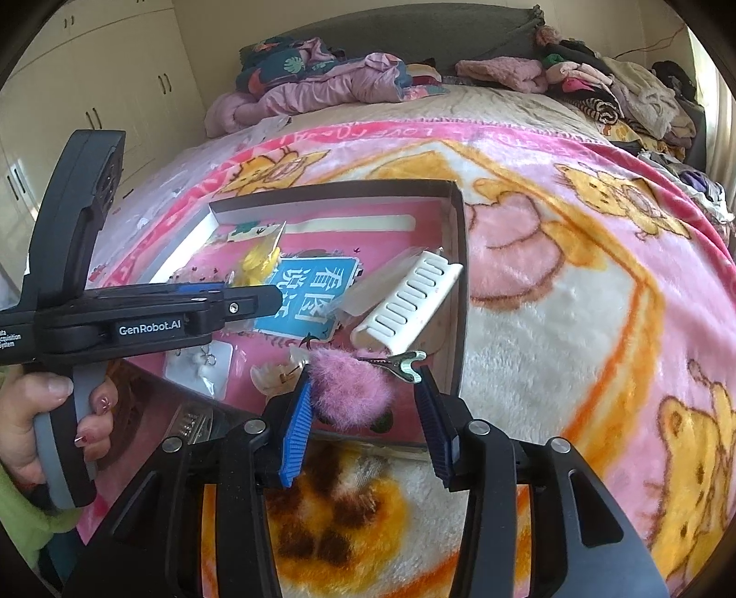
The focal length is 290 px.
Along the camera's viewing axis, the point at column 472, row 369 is 0.157 meters out.
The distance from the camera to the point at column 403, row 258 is 0.207 meters.
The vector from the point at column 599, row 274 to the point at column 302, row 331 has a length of 0.242 meters.
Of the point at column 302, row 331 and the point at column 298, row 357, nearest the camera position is the point at column 298, row 357.
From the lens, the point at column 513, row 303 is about 0.181 meters away.
